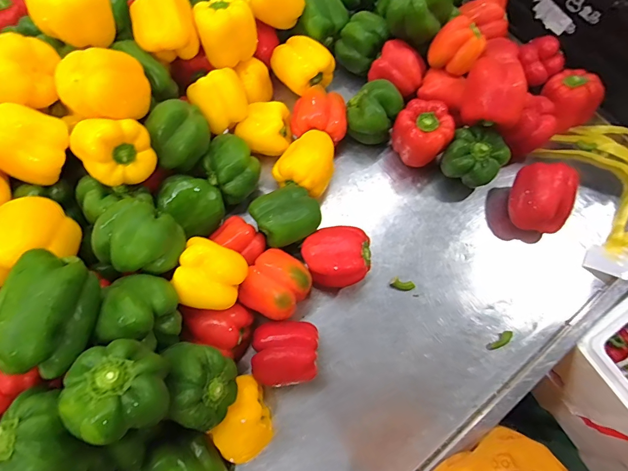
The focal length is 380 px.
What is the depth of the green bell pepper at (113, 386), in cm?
37.0
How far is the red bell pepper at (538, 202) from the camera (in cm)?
60.1
